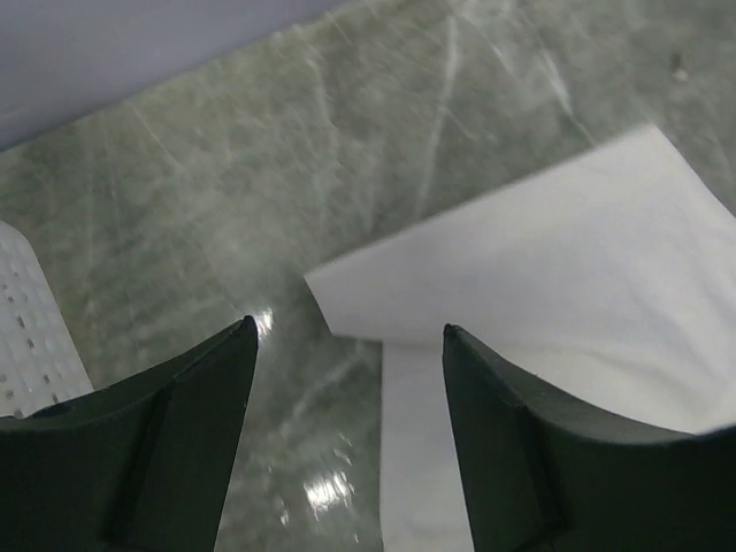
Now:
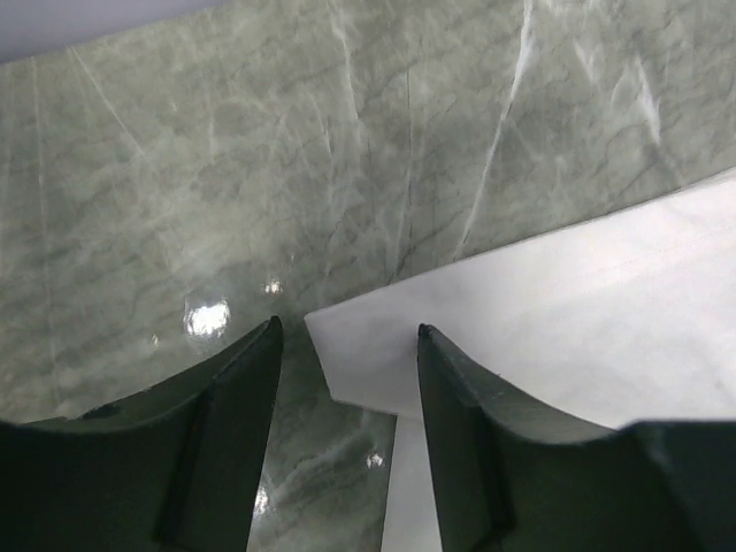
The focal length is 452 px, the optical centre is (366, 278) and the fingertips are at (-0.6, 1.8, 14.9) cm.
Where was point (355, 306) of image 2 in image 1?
[341, 265]
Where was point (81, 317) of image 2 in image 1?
[148, 288]
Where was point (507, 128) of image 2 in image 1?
[446, 117]
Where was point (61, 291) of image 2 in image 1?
[133, 271]
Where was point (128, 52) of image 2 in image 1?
[164, 97]
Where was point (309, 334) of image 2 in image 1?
[309, 288]
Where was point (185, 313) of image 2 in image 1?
[220, 278]
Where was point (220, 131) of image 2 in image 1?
[232, 145]
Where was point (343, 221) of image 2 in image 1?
[328, 201]
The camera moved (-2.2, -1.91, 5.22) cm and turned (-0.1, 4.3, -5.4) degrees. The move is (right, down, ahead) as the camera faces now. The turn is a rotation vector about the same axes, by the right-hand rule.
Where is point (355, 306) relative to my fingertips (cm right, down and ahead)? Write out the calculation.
In image 1: (341, 265)
Lens distortion: small
Without the rotation = (341, 265) rotated by (0.1, -4.3, 5.4) degrees = (308, 260)
Parallax in x = 308 - 355 = -47 px
Pixels from centre = 308 - 366 = -58 px
Depth = (focal length · move right - pixels from centre · move ahead) / parallax = (452 · (-2.2) - (-58) · 5.22) / (-47) = (-994.4 - (-302.76)) / (-47) = -691.64 / (-47) = 14.7 cm
Right of the camera = (x - centre x) · depth / focal length = (355 - 366) · 14.7 / 452 = -0.4 cm
Down from the camera = (y - centre y) · depth / focal length = (306 - 278) · 14.7 / 452 = 0.9 cm
Offset = (right, down, depth) - fingertips = (-0.4, 0.9, 14.7) - (-0.6, 1.8, 14.9) = (0.2, -0.9, -0.2) cm
Would the fingertips close on that exact spot? maybe
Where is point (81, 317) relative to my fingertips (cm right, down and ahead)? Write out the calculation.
In image 1: (148, 288)
Lens distortion: small
Without the rotation = (148, 288) rotated by (0.1, -4.3, 5.4) degrees = (105, 265)
Parallax in y = 265 - 317 = -52 px
Pixels from centre = 265 - 278 = -13 px
Depth = (focal length · move down - pixels from centre · move ahead) / parallax = (452 · (-1.91) - (-13) · 5.22) / (-52) = (-863.32 - (-67.86)) / (-52) = -795.46 / (-52) = 15.3 cm
Right of the camera ≈ -9.8 cm
Down from the camera ≈ 1.3 cm
Offset = (right, down, depth) - fingertips = (-9.8, 1.3, 15.3) - (-0.6, 1.8, 14.9) = (-9.2, -0.5, 0.4) cm
Would the fingertips close on that exact spot? no
